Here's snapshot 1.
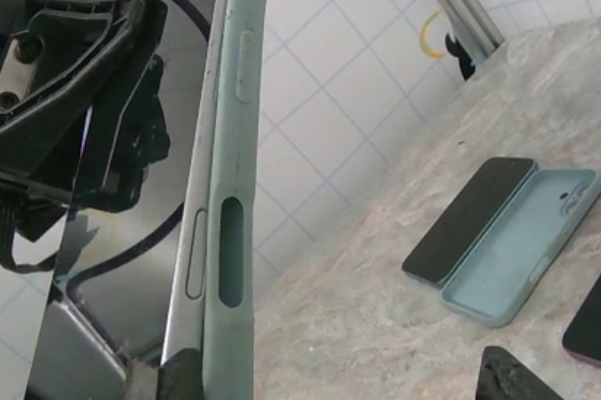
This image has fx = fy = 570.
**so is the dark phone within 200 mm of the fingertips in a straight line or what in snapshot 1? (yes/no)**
No.

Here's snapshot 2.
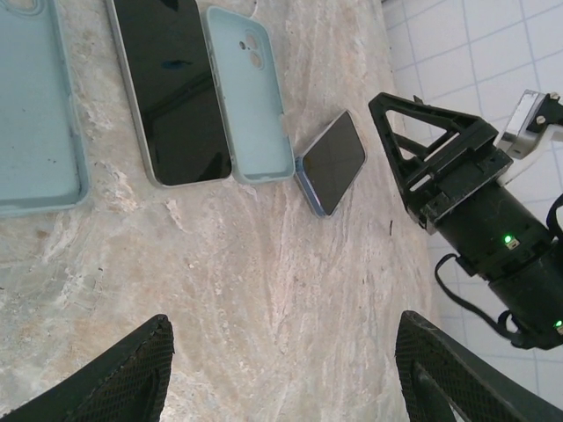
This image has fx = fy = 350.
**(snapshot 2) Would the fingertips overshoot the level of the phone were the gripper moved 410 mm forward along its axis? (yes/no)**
Yes.

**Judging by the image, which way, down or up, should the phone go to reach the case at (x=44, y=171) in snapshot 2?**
Down.

